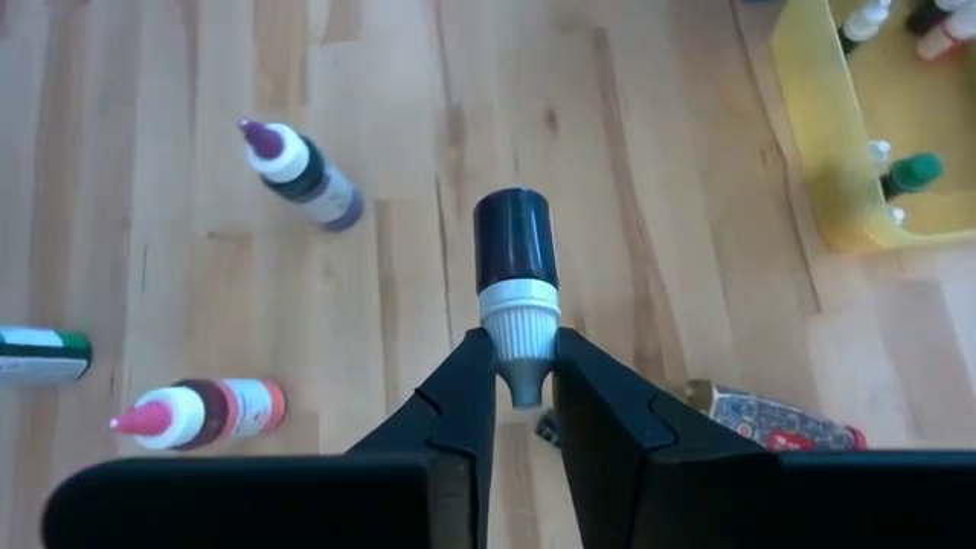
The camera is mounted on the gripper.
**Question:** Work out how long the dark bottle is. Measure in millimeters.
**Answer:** 50mm

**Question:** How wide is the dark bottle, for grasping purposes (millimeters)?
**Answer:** 17mm

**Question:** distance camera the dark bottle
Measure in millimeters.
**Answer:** 109mm

